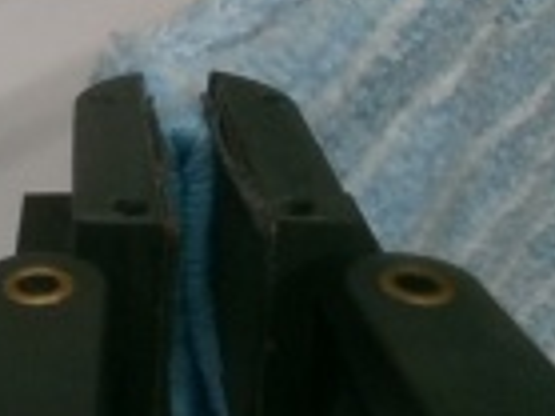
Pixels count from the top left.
The range from the camera to the surface at (273, 370) is 7.9cm.
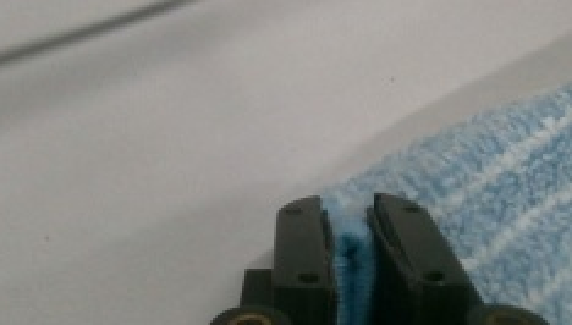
The range from the camera to the surface at (375, 133) is 13.1cm.
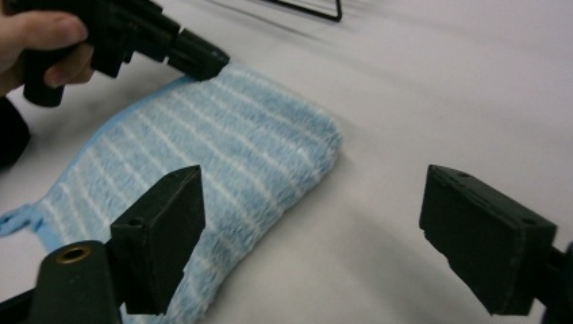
The range from the camera to the surface at (373, 74) is 20.3cm.
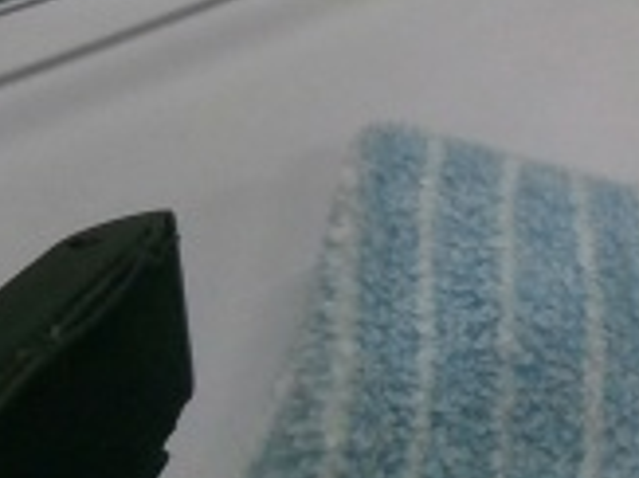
The range from the camera to the surface at (131, 464) is 8.5cm.
